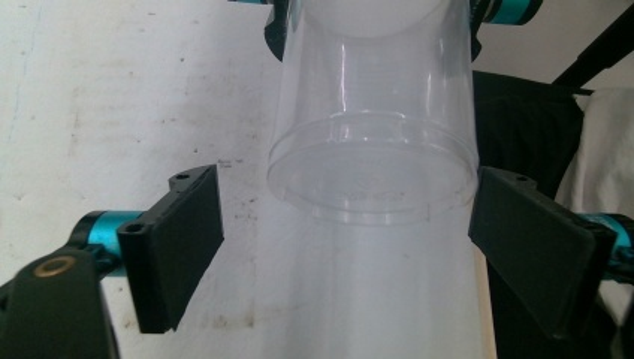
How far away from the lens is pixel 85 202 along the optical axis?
0.199 m

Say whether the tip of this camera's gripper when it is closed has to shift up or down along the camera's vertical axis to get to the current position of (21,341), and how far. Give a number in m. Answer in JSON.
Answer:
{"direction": "down", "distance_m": 0.017}

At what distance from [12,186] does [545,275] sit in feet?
0.893

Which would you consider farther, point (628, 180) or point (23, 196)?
point (628, 180)

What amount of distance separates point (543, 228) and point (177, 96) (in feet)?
0.718

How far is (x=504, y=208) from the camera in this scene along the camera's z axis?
0.306ft

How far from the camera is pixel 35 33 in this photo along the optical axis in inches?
8.85

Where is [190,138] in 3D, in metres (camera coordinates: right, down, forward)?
(-0.084, -0.027, 0.215)

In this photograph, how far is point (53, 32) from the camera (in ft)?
0.741

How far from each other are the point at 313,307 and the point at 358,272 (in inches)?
1.35

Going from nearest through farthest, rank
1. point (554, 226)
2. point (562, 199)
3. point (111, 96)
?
point (554, 226) → point (111, 96) → point (562, 199)

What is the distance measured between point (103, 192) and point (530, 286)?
224 mm

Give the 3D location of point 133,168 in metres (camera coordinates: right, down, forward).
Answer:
(-0.117, -0.007, 0.207)

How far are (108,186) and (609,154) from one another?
1.486ft

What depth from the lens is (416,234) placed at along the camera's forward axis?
210mm

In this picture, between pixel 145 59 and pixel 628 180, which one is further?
pixel 628 180

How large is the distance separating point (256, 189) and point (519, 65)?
3.386 ft

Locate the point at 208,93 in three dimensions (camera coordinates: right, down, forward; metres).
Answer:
(-0.075, -0.059, 0.223)

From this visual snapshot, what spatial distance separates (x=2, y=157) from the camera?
202 mm

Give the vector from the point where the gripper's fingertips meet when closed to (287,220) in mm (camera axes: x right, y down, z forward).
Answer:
(-28, 19, 93)

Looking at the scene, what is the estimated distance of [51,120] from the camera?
21.0 cm

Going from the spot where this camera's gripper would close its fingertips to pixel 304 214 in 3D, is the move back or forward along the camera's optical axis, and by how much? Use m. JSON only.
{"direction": "forward", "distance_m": 0.095}

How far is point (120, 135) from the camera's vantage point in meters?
0.212

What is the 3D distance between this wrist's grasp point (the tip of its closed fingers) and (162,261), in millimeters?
61

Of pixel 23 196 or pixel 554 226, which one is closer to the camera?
pixel 554 226

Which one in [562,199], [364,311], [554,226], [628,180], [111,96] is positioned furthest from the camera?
[562,199]

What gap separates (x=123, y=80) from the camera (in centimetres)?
22.1
